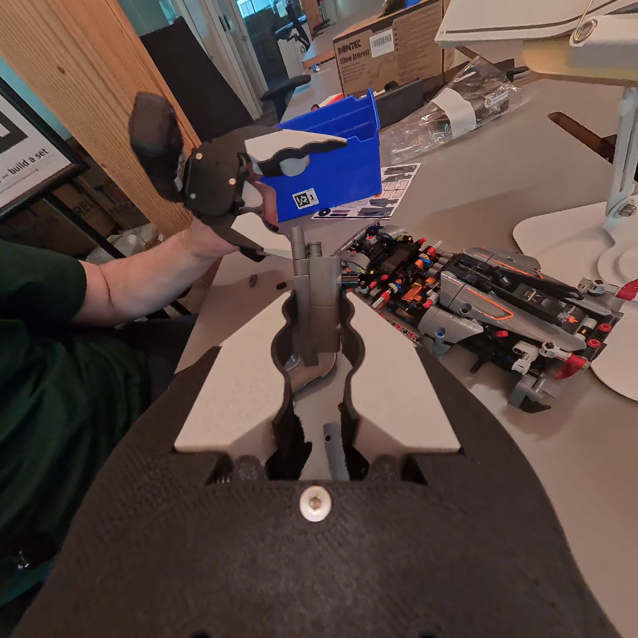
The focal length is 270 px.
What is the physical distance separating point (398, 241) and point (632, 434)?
0.251 m

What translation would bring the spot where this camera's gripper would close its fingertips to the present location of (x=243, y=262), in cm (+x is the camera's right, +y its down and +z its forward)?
(-13.5, -8.7, 32.4)

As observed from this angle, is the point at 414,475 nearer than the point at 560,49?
Yes

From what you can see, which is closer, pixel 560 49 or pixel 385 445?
pixel 385 445

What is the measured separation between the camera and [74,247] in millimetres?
2461

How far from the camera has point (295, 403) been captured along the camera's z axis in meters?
0.277

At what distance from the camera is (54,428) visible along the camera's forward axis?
0.286 m

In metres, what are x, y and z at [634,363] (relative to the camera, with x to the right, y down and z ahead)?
(0.239, 0.034, 0.202)

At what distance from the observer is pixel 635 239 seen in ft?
0.842

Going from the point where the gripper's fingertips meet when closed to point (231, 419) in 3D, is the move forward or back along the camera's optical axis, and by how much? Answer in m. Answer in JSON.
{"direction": "back", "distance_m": 0.084}

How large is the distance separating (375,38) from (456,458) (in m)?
0.980

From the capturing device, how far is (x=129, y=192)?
2.161ft

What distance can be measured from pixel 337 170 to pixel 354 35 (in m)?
0.574

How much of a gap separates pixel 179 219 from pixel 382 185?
1.748ft

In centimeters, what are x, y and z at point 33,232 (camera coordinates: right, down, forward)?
(-245.2, -74.0, 229.8)

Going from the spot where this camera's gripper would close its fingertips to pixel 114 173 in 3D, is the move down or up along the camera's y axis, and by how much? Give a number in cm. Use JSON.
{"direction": "up", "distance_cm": 32.2}

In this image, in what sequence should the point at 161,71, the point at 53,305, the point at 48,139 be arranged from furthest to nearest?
1. the point at 161,71
2. the point at 48,139
3. the point at 53,305

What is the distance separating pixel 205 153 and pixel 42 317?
0.319m

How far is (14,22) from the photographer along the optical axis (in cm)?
43.5

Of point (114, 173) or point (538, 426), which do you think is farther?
point (114, 173)

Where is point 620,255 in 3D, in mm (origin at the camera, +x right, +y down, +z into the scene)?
(283, -60, 251)

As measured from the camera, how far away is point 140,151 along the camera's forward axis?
0.192 meters

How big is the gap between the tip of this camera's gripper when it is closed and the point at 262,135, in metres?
0.213

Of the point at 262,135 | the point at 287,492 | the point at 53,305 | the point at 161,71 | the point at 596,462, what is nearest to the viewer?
the point at 287,492

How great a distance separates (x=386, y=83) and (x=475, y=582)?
947 millimetres

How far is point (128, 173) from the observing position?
0.620 metres

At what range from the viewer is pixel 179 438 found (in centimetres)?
6.4
